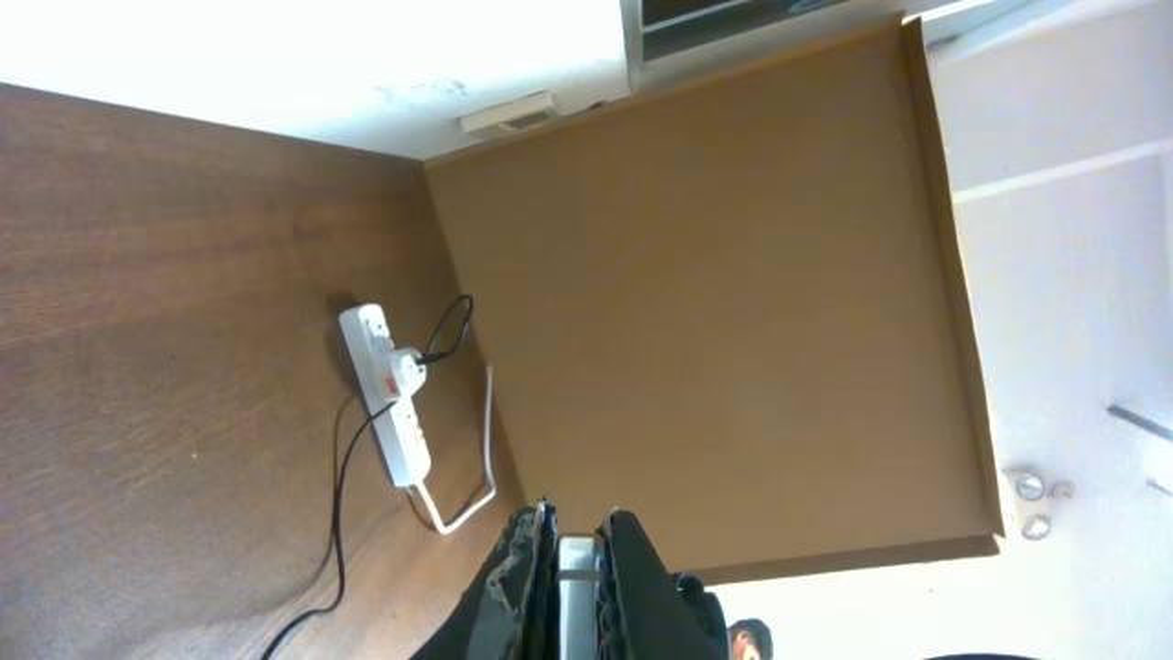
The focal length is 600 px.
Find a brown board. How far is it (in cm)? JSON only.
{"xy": [702, 237], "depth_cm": 95.9}
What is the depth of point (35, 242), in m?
0.34
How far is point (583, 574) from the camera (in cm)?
7.5
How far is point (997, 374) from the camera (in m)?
2.50
